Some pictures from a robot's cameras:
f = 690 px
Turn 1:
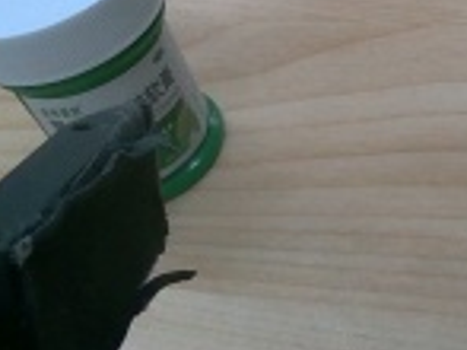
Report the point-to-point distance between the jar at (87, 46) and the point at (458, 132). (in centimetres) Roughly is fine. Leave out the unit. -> 8
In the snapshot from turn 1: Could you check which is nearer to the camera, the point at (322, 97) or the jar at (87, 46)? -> jar at (87, 46)
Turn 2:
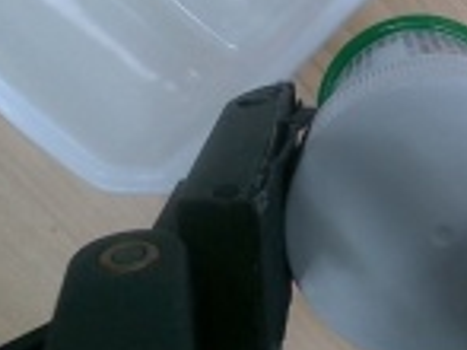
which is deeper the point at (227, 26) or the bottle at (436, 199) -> point at (227, 26)
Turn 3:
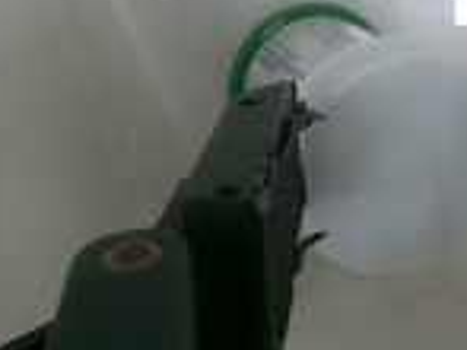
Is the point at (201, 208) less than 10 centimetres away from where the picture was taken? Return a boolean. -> true
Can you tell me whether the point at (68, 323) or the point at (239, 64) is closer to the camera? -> point at (68, 323)
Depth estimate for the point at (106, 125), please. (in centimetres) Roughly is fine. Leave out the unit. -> 17
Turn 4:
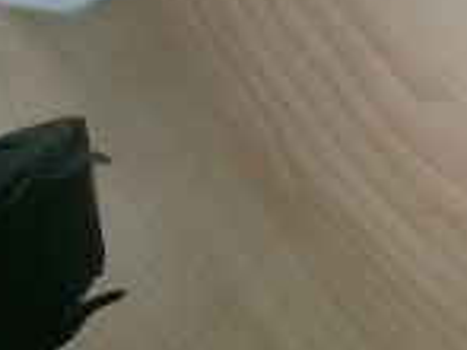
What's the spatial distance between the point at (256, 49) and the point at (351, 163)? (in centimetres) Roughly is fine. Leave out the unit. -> 6
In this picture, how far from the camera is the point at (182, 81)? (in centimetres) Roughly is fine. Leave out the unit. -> 26
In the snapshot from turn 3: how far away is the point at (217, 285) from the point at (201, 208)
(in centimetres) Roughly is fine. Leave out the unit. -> 1
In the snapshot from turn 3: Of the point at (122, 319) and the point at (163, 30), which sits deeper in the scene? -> point at (163, 30)
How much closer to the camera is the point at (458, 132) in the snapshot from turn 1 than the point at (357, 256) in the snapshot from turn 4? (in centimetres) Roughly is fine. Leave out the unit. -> 12
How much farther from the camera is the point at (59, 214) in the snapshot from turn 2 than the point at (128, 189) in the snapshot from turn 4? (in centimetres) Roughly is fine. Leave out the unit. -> 6
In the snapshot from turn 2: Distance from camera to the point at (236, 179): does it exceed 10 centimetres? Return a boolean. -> false
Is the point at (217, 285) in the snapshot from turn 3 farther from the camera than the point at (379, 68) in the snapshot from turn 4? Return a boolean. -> false
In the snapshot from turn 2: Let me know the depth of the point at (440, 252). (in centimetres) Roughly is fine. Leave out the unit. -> 8
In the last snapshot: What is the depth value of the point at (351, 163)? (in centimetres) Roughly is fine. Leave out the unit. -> 26
